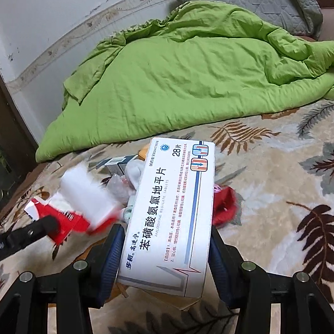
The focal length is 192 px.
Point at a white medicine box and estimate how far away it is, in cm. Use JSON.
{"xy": [172, 212], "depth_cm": 10.9}
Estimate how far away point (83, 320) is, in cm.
4.6
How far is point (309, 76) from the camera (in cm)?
36.5
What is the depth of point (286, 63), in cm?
40.2
